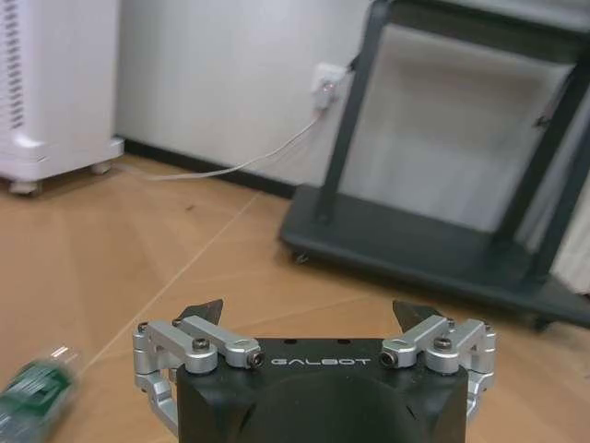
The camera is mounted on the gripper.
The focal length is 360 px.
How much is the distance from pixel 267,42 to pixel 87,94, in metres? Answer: Around 0.53 meters
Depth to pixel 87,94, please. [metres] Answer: Around 0.85 meters
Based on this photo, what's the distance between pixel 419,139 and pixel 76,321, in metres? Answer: Around 0.99 meters
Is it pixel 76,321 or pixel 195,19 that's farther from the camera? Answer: Pixel 195,19
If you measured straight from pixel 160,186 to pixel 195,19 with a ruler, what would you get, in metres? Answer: Around 0.52 meters
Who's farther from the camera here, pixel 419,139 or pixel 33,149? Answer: Pixel 419,139
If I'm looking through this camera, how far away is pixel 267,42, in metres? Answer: Around 1.07 meters
